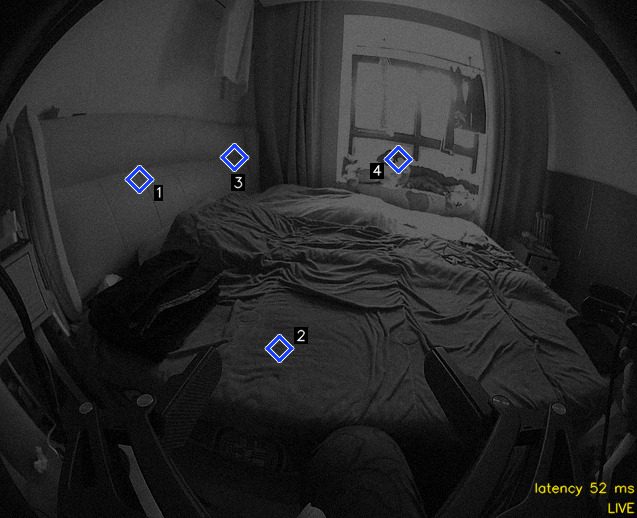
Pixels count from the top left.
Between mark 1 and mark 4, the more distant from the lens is mark 4.
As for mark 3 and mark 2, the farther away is mark 3.
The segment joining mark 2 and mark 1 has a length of 85.1 centimetres.
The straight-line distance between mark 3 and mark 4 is 143.3 centimetres.
